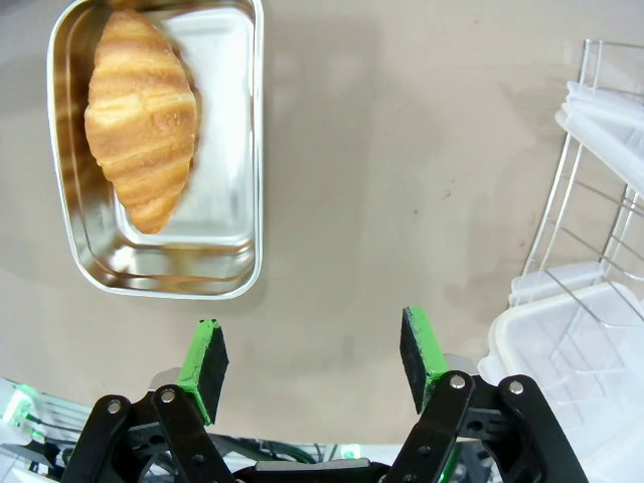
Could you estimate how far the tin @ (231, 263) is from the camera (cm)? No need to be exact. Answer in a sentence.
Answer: The z-distance from the camera to the tin @ (231, 263) is 26 cm.
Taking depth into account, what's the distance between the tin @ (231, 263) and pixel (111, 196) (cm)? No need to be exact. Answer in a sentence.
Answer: Pixel (111, 196) lies at a distance from the tin @ (231, 263) of about 11 cm.
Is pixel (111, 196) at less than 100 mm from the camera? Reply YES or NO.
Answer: NO
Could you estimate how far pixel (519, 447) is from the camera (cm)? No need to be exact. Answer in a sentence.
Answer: Pixel (519, 447) is at a depth of 8 cm.
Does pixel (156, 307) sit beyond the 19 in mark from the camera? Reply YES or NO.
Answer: NO
